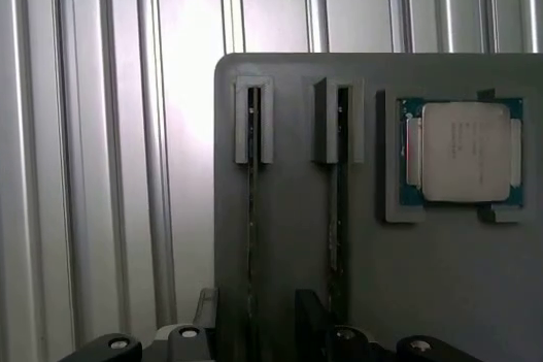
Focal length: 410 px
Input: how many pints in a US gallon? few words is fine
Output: 8 US pints
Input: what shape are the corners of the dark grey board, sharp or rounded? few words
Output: Rounded, at the visible top-left corner
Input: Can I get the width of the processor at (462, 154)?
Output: I'd put it at 5.1 centimeters.
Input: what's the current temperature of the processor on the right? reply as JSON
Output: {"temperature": null, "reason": "can't tell temperature from a photo"}
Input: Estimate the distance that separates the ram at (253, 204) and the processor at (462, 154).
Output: Best guess: 9.0 centimeters.
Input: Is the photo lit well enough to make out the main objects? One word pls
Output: Yes
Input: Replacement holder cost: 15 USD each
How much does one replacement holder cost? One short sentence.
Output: One replacement holder costs 15 USD.
